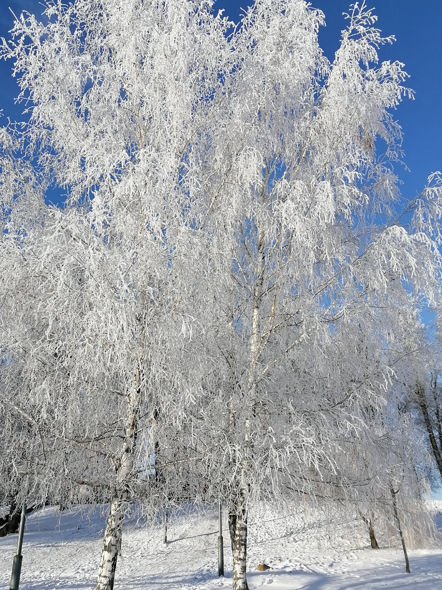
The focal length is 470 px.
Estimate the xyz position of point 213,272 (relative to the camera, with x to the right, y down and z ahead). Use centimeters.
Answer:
(-11, -30, 619)

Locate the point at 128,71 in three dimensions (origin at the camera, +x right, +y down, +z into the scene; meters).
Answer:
(-1.44, -3.47, 7.25)

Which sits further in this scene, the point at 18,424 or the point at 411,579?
the point at 411,579

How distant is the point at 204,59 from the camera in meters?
7.38

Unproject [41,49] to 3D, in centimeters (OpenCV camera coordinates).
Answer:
(-270, -370, 697)

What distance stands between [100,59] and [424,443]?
9.98 metres

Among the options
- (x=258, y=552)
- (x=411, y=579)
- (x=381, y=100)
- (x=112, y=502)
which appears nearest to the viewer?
(x=112, y=502)

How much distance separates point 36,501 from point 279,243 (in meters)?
5.03

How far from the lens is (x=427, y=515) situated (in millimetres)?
13014

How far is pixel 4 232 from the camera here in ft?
22.2

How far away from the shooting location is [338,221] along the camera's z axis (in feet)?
24.4

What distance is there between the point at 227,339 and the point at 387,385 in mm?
3265

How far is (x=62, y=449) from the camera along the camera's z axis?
19.2ft

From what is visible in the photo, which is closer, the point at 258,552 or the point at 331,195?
the point at 331,195

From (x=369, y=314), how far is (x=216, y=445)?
8.95 feet

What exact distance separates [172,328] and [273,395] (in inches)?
87.1

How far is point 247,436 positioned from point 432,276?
3270 millimetres

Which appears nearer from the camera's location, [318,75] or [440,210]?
[440,210]

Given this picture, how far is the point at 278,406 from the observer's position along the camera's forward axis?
6.55 m

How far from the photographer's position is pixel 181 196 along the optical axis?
6120 mm

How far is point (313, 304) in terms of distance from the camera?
21.8 feet

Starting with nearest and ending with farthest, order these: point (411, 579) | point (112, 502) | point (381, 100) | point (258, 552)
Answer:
1. point (112, 502)
2. point (381, 100)
3. point (411, 579)
4. point (258, 552)

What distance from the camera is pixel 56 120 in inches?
276
